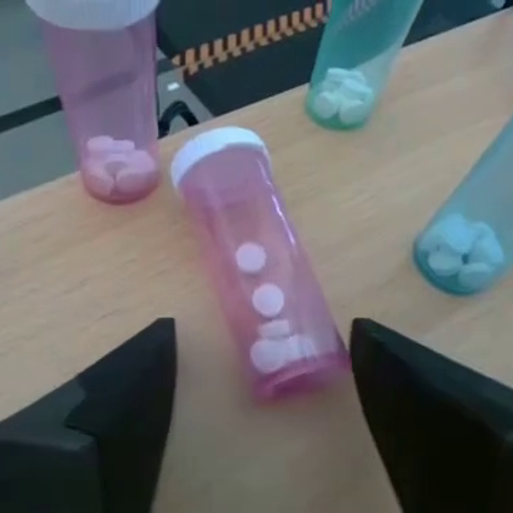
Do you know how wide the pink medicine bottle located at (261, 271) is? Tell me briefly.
Just about 2.4 centimetres.

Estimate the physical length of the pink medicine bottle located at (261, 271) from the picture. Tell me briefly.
Around 6.7 centimetres, longest side.

